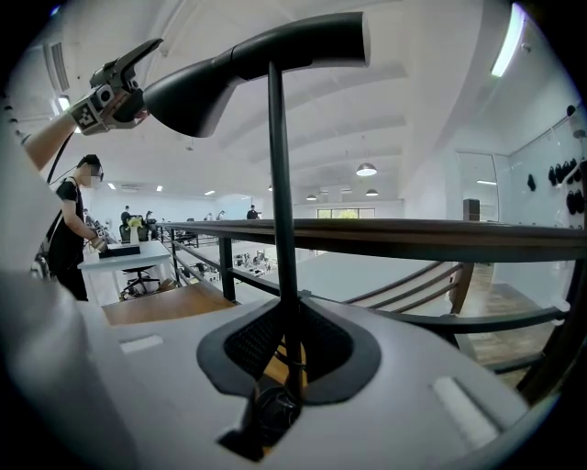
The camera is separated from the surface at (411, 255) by 0.21 metres.
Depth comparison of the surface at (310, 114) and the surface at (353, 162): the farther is the surface at (353, 162).
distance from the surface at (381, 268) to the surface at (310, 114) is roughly 3.75 metres
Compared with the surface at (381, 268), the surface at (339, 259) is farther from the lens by 0.30 metres.
